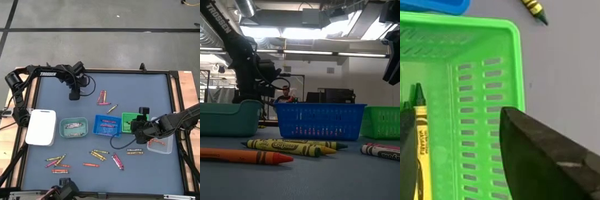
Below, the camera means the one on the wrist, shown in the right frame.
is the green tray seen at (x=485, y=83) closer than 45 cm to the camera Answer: yes
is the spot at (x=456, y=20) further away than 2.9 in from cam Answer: yes
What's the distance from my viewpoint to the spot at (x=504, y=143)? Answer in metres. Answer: 0.103 m
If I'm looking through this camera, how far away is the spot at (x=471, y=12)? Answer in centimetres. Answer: 24.4 cm
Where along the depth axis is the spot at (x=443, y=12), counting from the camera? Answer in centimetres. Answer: 16.7 cm
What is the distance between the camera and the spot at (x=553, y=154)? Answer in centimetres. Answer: 7.8 cm
